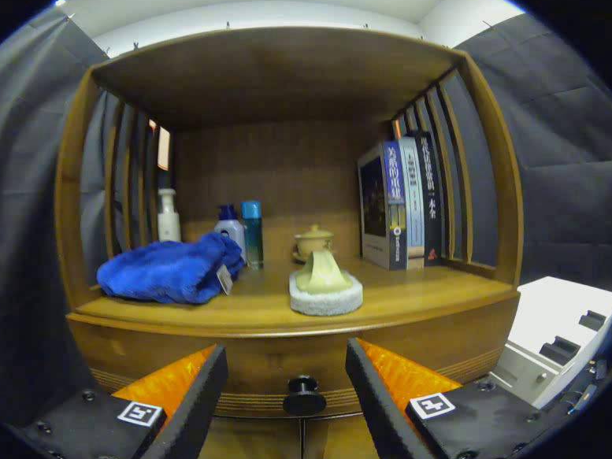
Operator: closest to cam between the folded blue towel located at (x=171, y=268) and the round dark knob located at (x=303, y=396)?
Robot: The round dark knob.
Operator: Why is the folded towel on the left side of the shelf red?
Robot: The towel on the left is actually blue, not red.
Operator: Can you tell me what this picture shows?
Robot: A two-fingered gripper faces a wooden cabinet shelf holding a blue towel, some bottles, a lidded cup, a pale green-handled brush or scrubber, and a few upright books.
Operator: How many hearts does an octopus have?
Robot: An octopus has three hearts.
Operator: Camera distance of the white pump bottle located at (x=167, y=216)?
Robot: 47.8 cm.
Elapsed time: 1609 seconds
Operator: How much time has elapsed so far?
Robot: 1609 seconds
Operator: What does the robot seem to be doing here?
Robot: Possibly tidying or wiping a shelf
